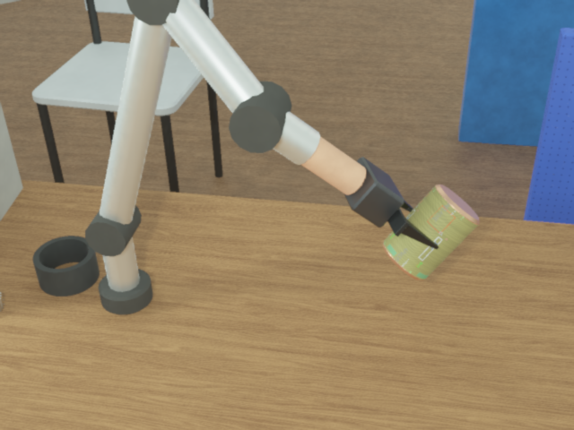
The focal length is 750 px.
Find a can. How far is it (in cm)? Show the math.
Position in the image: (438, 226)
Opposite edges: (398, 267), (461, 200)
Apparent size = √((461 - 398)² + (267 - 200)²) = 92 px
Physical size ≈ 11.8 cm
Distance from the camera = focal length × physical size / apparent size = 750 × 11.8 / 92 = 96.2 cm
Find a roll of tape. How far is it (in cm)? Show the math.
Position in the image: (65, 255)
Opposite edges: (36, 273), (96, 258)
Apparent size = √((96 - 36)² + (273 - 258)²) = 62 px
Physical size ≈ 9.2 cm
Distance from the camera = focal length × physical size / apparent size = 750 × 9.2 / 62 = 111.3 cm
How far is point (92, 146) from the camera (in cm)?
281.8
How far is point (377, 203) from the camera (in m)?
0.90
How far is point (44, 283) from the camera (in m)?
1.16
